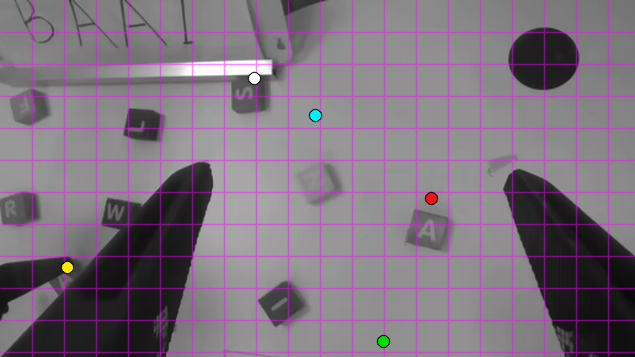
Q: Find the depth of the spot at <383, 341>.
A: Along the camera's viewing axis, the spot at <383, 341> is 13.8 inches out.
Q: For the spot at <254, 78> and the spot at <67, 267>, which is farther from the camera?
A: Between the spot at <254, 78> and the spot at <67, 267>, the one lying at greater depth is the spot at <254, 78>.
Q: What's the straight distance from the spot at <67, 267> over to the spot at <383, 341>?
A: The direct distance between the spot at <67, 267> and the spot at <383, 341> works out to 11.1 inches.
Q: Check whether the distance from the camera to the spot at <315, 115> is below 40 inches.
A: yes
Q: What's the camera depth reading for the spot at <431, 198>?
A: Seen from the camera, the spot at <431, 198> lies at a depth of 14.2 inches.
